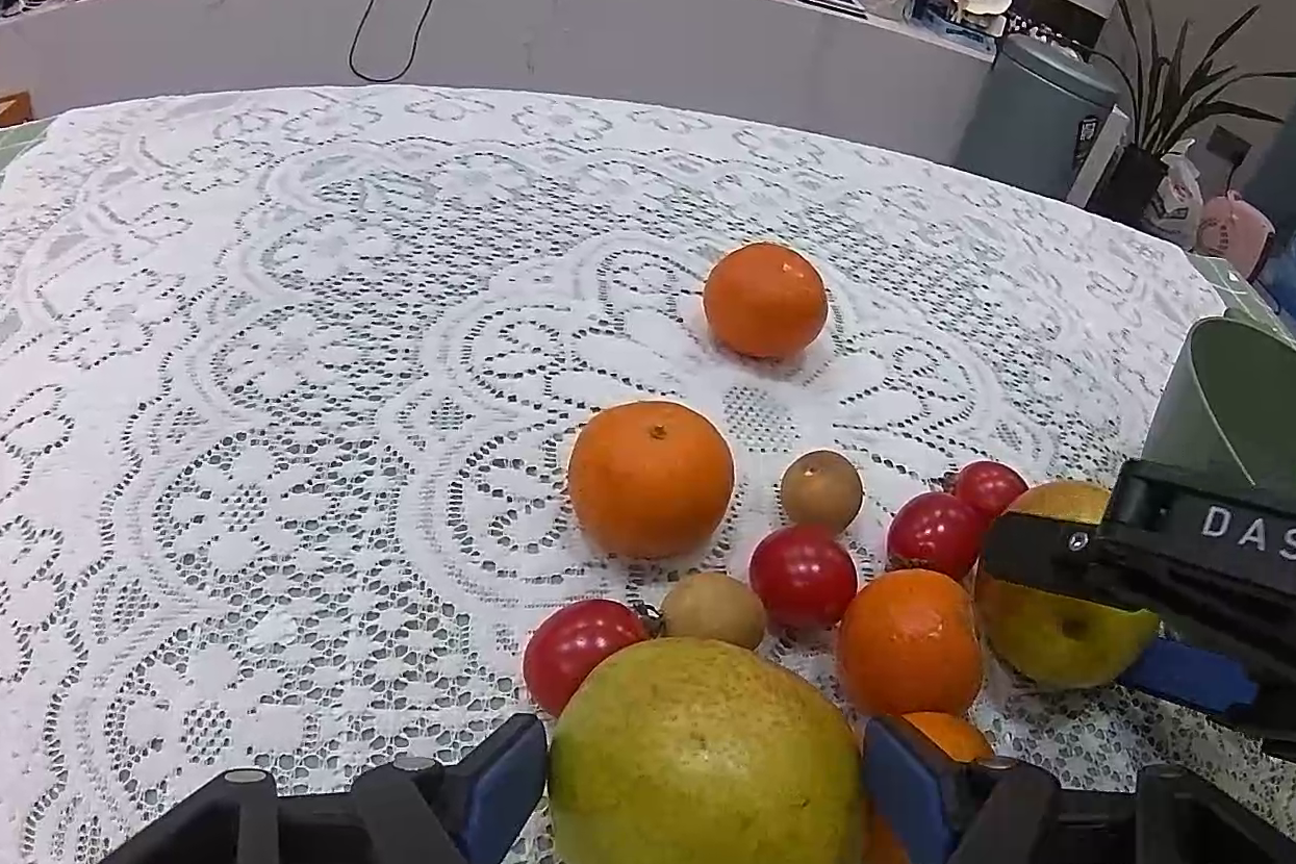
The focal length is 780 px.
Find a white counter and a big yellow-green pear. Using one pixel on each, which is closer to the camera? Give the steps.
White counter: pixel (502, 17), depth ≈ 116.9 cm
Big yellow-green pear: pixel (705, 787), depth ≈ 12.5 cm
Compare the depths: 12.5 < 116.9
Closer to the camera: big yellow-green pear
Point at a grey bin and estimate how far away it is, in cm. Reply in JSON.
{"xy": [1048, 116], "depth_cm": 121.1}
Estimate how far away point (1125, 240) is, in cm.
51.9
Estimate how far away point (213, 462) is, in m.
0.21
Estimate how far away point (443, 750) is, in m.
0.18
